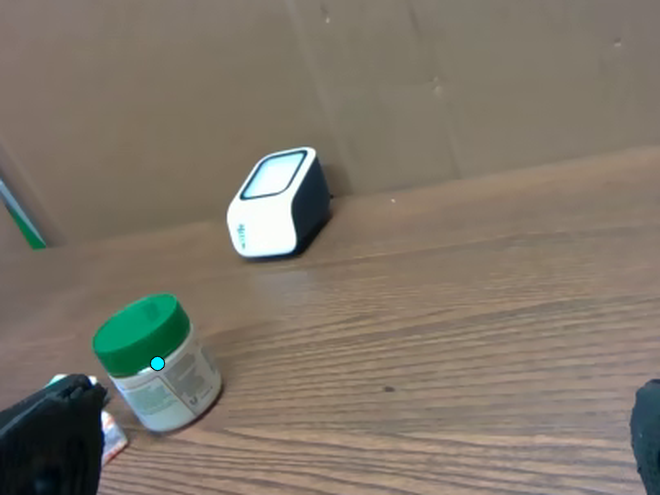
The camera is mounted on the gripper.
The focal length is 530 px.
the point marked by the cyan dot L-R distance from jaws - 0.16 m left.
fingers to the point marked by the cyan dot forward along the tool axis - 0.22 m.
